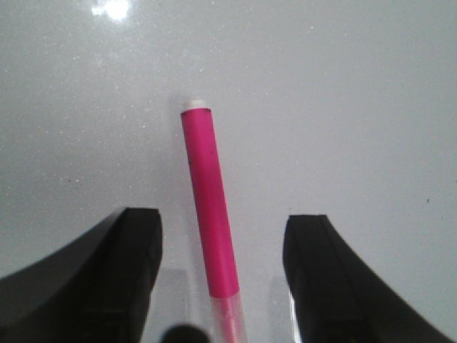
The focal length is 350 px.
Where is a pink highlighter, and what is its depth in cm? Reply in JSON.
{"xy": [197, 118], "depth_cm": 17.3}
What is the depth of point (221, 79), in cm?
19.2
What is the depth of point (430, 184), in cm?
20.5
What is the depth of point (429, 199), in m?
0.205
